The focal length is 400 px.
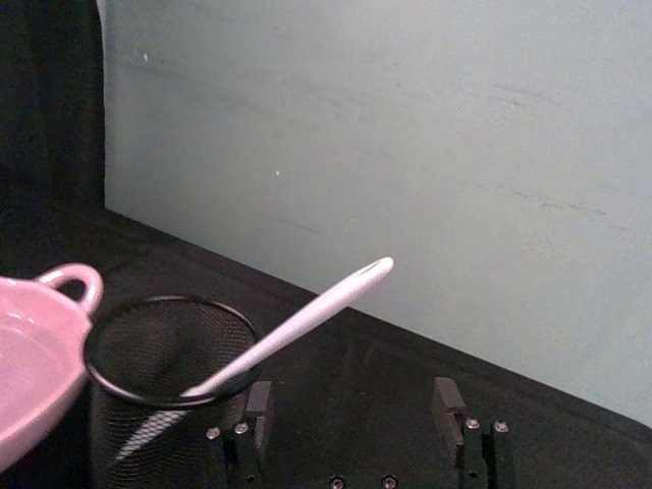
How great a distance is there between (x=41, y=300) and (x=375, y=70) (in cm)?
57.6

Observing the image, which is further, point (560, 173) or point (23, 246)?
point (560, 173)

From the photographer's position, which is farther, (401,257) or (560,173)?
(401,257)

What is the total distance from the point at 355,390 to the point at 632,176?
0.544 m

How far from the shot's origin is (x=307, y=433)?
0.308m

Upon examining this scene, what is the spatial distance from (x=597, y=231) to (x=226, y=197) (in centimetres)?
67.0

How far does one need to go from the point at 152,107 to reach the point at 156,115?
1.8cm

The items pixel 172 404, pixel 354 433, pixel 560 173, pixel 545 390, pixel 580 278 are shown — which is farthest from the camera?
pixel 580 278

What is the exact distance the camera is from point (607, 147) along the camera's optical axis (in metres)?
0.591

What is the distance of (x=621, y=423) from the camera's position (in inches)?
15.79

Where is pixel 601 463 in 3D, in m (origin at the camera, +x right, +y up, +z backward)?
(0.246, -0.194, -0.354)

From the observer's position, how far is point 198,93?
773 mm

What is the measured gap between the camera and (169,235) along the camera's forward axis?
0.508 metres

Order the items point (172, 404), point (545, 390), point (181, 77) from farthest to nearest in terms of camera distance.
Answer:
point (181, 77)
point (545, 390)
point (172, 404)

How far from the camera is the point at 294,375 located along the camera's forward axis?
0.356 metres

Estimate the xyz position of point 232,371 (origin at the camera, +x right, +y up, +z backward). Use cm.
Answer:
(-4.7, -6.4, -20.3)

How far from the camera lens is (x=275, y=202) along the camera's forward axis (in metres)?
0.795

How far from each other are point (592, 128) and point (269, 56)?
1.751ft

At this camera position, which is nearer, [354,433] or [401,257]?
[354,433]

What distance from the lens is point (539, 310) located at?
2.301ft

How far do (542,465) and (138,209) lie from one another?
2.897 ft

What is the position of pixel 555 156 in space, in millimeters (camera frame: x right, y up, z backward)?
(357, 138, -617)

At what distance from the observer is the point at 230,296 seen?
16.78 inches
